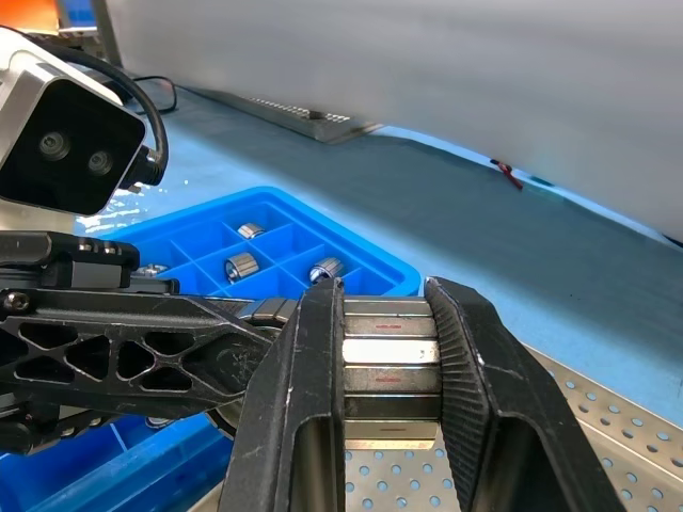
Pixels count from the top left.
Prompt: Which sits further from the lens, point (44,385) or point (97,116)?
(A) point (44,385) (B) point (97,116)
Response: B

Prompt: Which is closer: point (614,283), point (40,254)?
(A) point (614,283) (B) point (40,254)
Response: B

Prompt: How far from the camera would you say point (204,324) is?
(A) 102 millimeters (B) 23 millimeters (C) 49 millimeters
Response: A

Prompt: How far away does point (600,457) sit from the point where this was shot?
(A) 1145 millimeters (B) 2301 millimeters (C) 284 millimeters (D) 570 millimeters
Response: C

